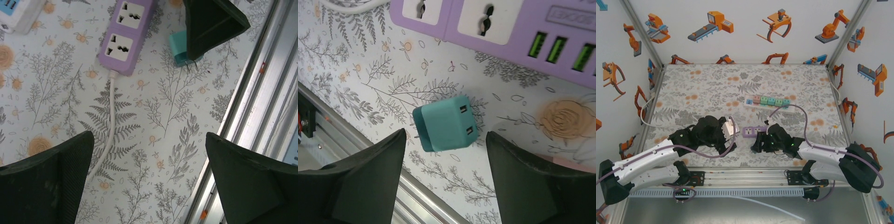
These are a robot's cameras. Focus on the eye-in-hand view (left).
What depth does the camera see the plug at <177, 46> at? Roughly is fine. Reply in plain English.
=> Its depth is about 0.26 m.
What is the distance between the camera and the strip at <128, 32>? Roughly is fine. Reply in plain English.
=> Estimated at 0.26 m.
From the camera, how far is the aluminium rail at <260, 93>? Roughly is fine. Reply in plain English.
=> About 0.27 m from the camera.
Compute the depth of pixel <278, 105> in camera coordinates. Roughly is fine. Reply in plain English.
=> Approximately 0.27 m.
